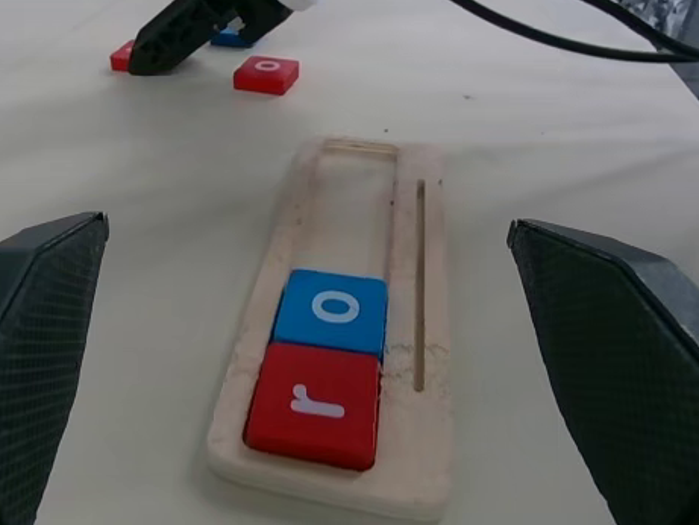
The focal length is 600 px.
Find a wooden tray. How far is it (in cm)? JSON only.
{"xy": [323, 234], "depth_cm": 22.3}
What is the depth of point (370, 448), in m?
0.143
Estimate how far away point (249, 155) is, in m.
0.278
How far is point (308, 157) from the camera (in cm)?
27.4
